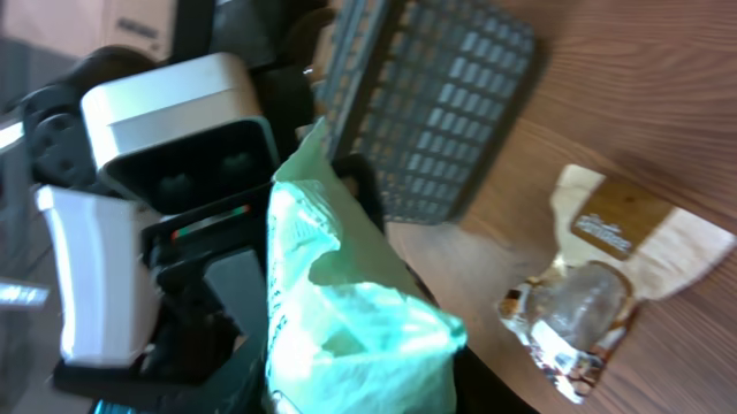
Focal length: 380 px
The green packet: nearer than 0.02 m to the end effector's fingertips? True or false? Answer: false
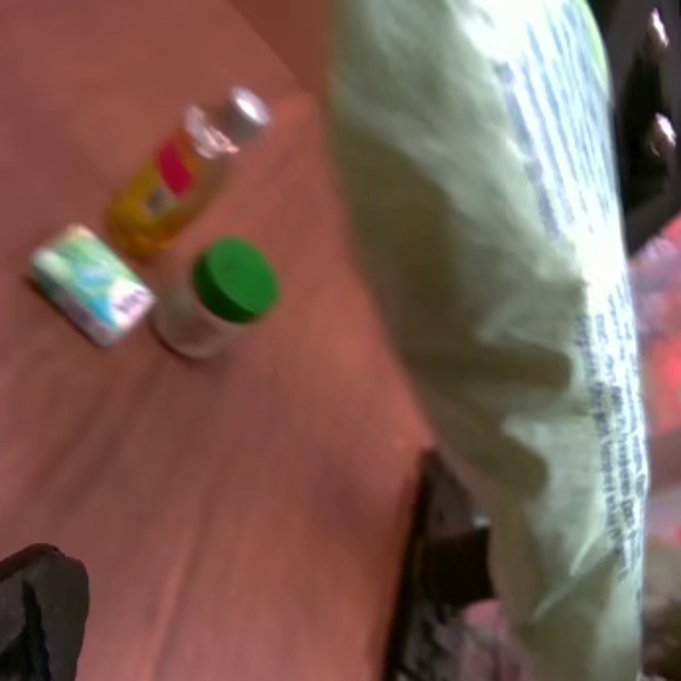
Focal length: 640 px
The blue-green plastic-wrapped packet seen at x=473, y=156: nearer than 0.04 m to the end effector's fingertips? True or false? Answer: false
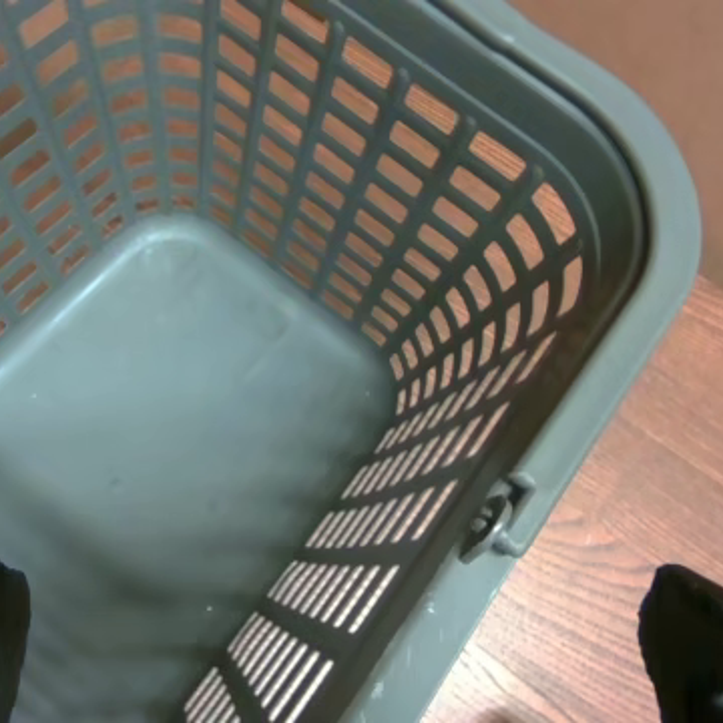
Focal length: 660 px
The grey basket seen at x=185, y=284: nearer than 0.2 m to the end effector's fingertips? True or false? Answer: false
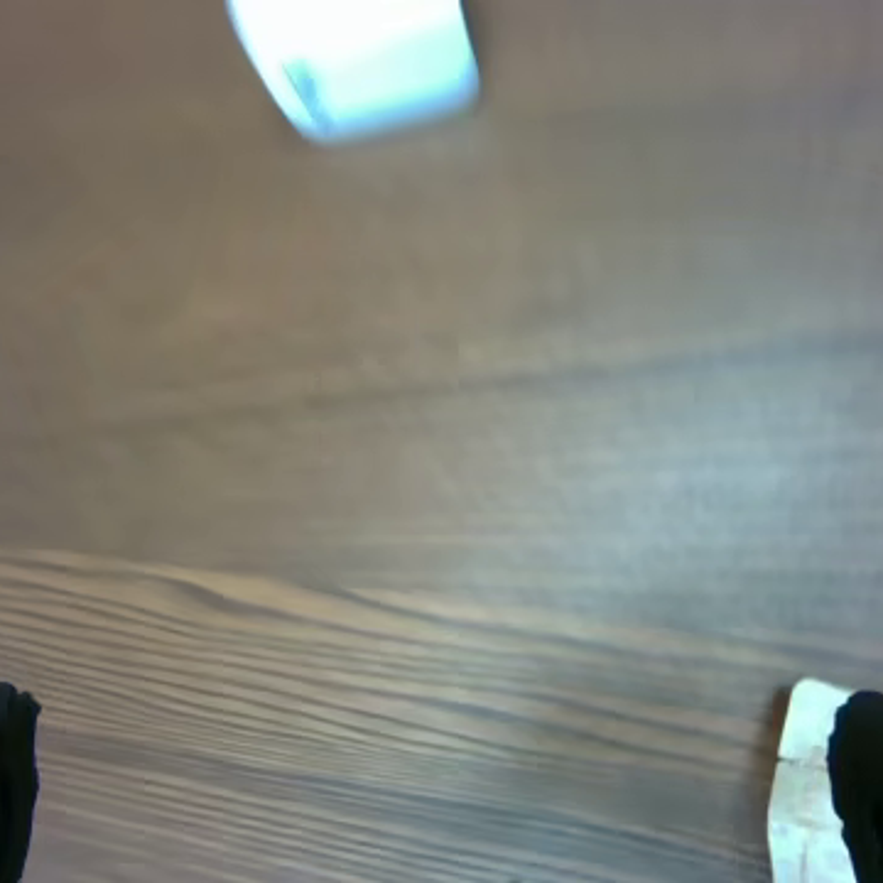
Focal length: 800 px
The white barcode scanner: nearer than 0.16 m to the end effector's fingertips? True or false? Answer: false
